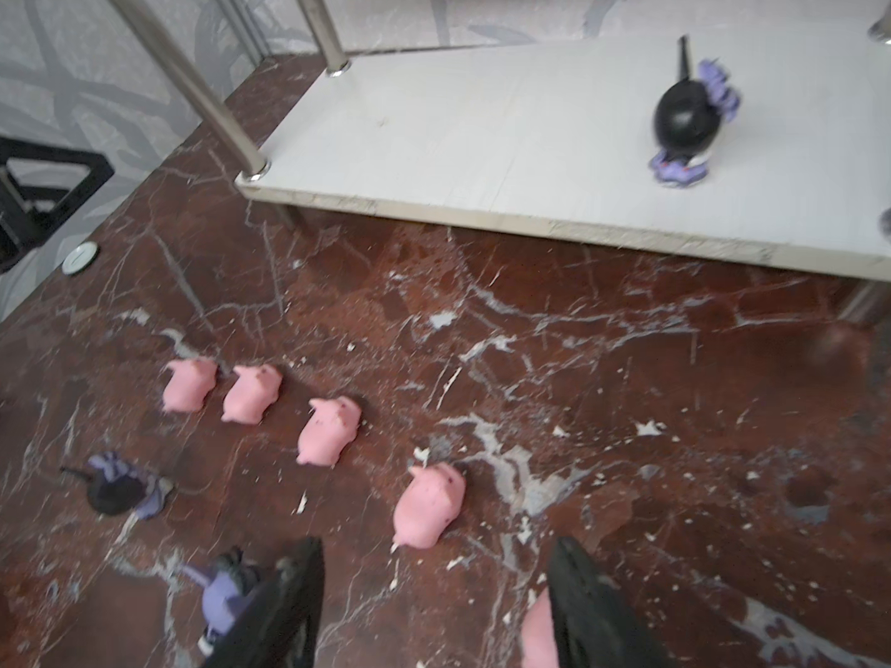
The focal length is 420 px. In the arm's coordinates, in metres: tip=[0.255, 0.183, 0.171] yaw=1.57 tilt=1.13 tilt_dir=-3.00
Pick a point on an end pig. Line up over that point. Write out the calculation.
End pig: pixel (537, 640)
Where the gripper would land: (526, 614)
Error right in the picture ~ 0.006 m
Error up in the picture ~ -0.011 m
Picture right, in the arm's axes = (cos(yaw), sin(yaw)) = (cos(1.57), sin(1.57)) = (0.001, 1.000)
Picture up, in the arm's axes = (-sin(yaw), cos(yaw)) = (-1.000, 0.001)
Move = error right * picture right + error up * picture up = 0.006 * (0.001, 1.000) + (-0.011) * (-1.000, 0.001) = (0.011, 0.006) m
Target = tip + move = (0.255, 0.183) + (0.011, 0.006) = (0.266, 0.189) m
Length of the move = sqrt(0.011**2 + 0.006**2) = 0.013 m
Already lined up (within 0.02 m)? 0.013 < 0.02, so yes
